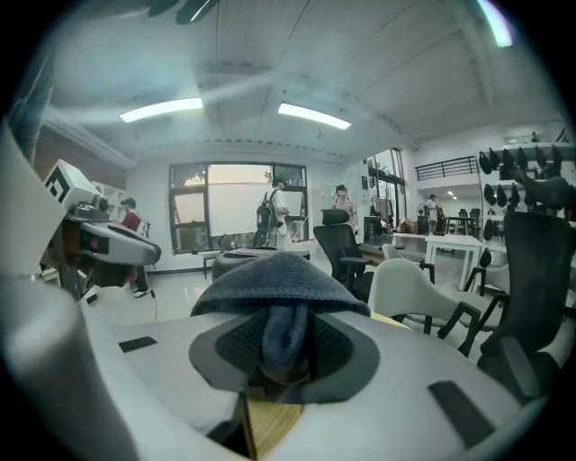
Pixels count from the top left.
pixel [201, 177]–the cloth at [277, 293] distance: 12.6 ft
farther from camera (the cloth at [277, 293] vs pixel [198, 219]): pixel [198, 219]
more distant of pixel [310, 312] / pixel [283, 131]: pixel [283, 131]
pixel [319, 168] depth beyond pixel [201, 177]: 2.8 ft
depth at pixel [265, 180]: 11.5 ft
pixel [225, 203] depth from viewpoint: 10.5 ft
